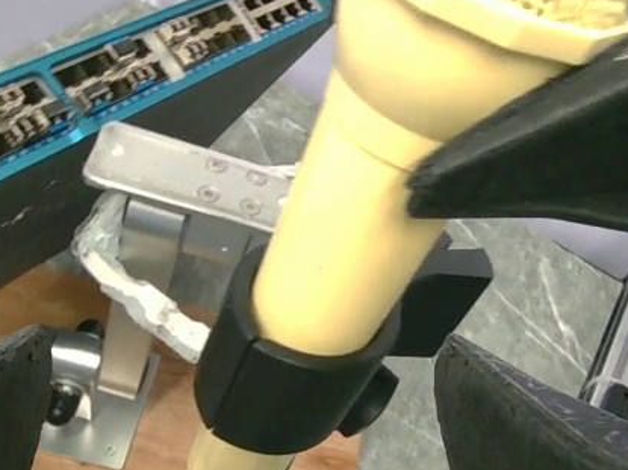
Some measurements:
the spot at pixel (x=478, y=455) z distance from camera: 118 mm
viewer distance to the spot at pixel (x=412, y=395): 568 mm
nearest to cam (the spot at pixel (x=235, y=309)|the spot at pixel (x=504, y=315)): the spot at pixel (x=235, y=309)
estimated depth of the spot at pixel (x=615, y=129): 112 mm
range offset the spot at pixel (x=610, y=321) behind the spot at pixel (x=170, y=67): 363 mm
